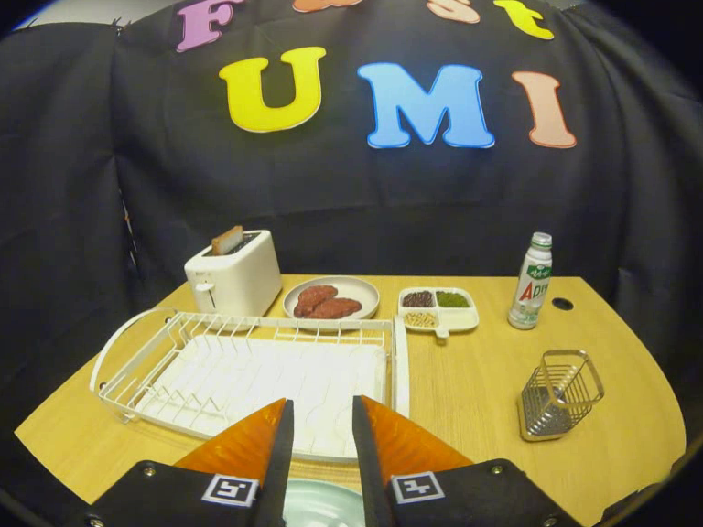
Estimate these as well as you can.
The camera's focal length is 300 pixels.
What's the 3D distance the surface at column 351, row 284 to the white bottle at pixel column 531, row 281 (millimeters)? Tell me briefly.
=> approx 394 millimeters
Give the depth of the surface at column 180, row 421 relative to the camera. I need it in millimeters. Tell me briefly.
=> Looks like 299 millimeters.
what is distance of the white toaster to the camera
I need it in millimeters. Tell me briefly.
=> 489 millimeters, roughly.
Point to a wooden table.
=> column 466, row 382
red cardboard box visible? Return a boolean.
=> false
